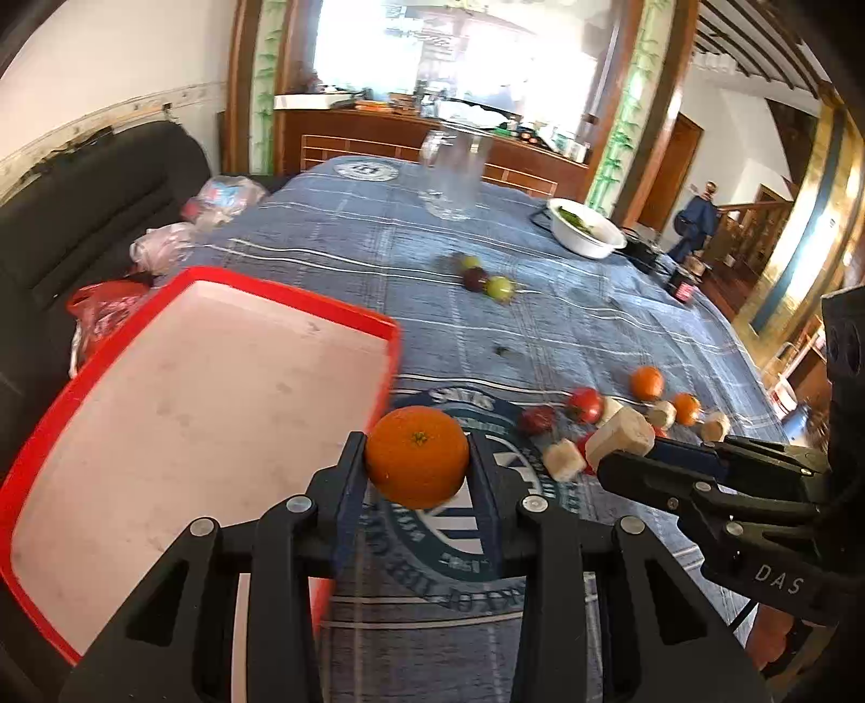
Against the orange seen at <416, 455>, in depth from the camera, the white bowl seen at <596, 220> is farther.
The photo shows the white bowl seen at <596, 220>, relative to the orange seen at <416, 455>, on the right.
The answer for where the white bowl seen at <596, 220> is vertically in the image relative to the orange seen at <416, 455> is up.
